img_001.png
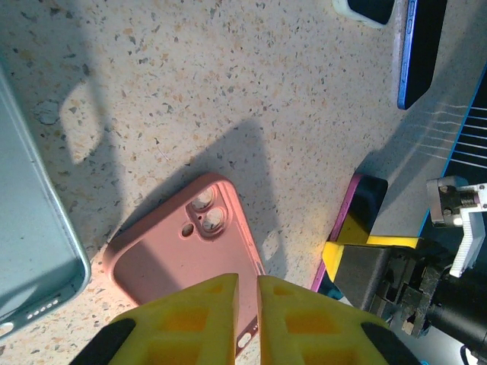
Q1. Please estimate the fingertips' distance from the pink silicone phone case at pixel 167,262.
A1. It measures 7.6 cm.

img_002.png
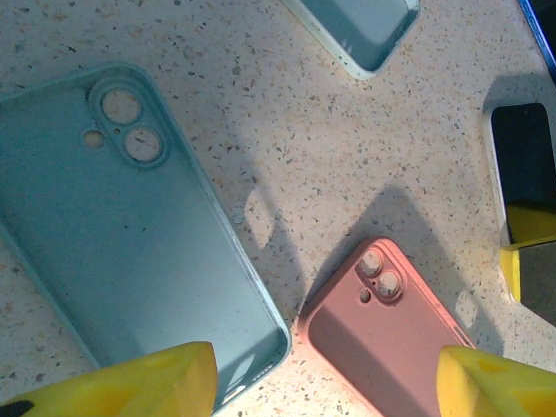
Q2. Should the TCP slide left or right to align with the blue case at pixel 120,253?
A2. Left!

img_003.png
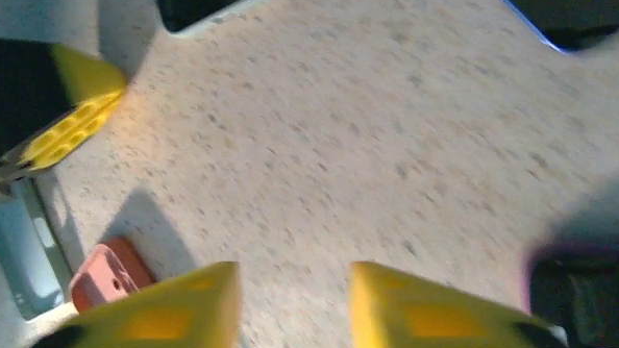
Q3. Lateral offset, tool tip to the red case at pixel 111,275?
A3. That's 11.7 cm left.

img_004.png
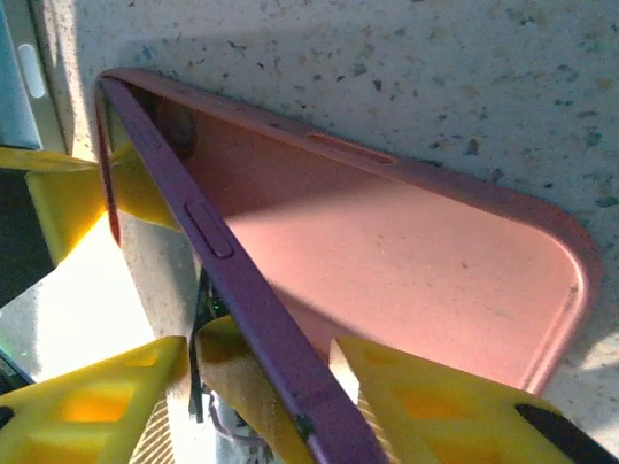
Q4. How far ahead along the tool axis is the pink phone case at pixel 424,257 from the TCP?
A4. About 2.0 cm, forward only.

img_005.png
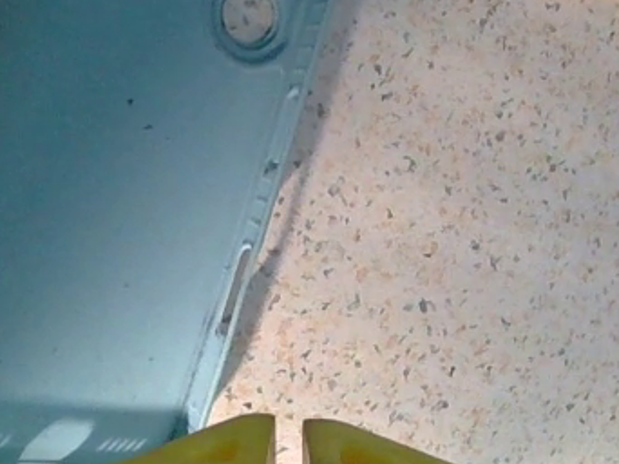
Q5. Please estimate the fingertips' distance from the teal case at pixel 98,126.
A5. It measures 8.9 cm.

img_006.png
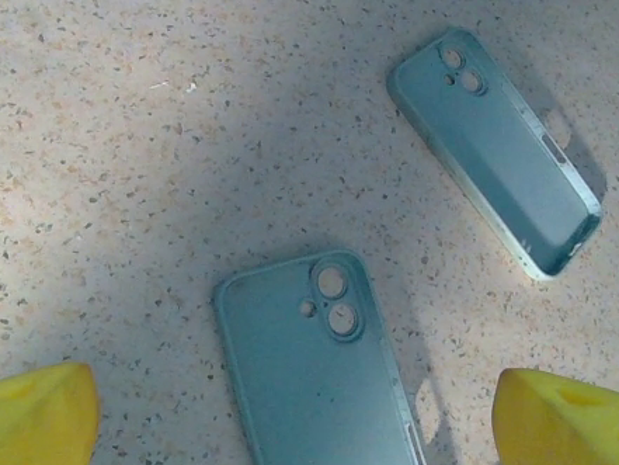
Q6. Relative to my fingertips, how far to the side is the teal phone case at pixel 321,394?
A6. It's 1.3 cm right.

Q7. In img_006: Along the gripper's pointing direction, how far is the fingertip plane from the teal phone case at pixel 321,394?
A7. Around 10.9 cm to go.

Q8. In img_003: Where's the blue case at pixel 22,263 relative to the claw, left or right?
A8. Easy: left.

